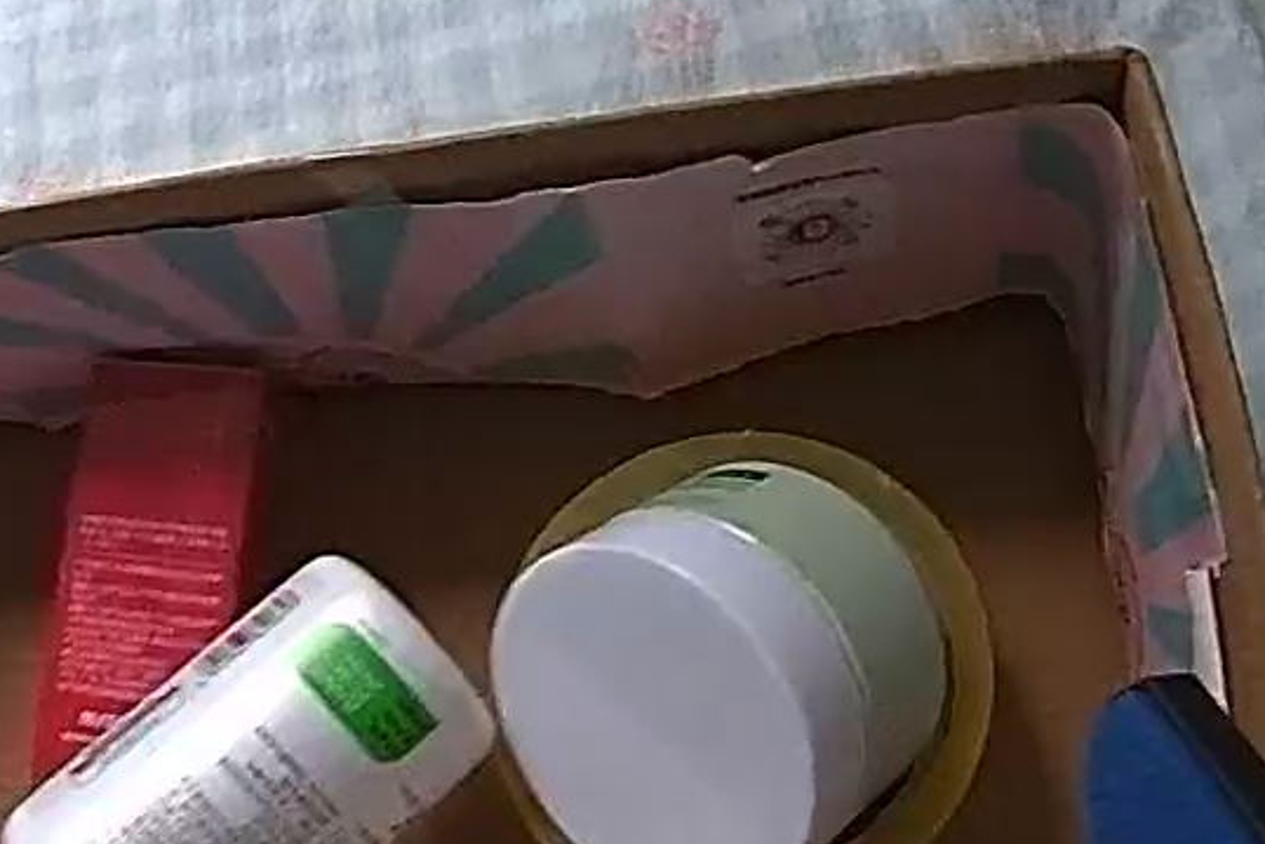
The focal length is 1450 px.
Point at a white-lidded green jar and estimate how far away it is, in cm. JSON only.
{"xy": [713, 708], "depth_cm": 21.8}
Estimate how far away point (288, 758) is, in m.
0.234
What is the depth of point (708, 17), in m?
0.348
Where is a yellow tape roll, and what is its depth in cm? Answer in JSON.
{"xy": [944, 784], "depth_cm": 23.3}
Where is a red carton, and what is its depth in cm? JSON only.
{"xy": [161, 532], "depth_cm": 29.6}
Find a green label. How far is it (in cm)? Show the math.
Position in the image: (370, 692)
Opposite edges: (315, 635), (414, 748)
Apparent size = √((414 − 315)² + (748 − 635)²) = 150 px
True size ≈ 2.6 cm
Distance from the camera = focal length × true size / apparent size = 1450 × 2.6 / 150 = 25.1 cm
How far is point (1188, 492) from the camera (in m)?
0.208
